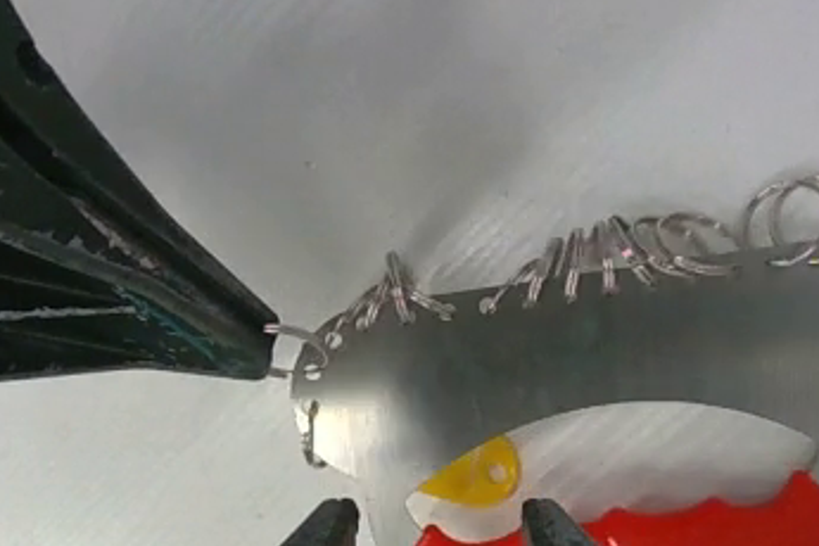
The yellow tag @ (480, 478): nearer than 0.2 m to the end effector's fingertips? Yes.
